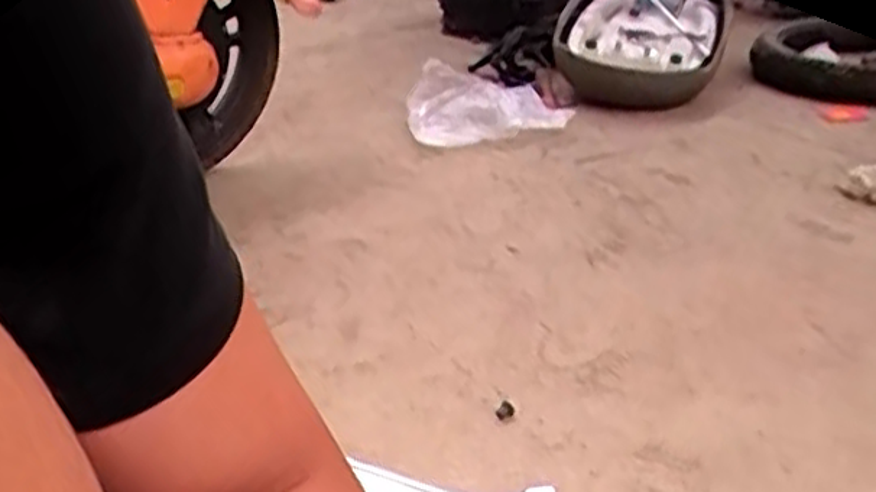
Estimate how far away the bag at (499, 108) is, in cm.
127.7
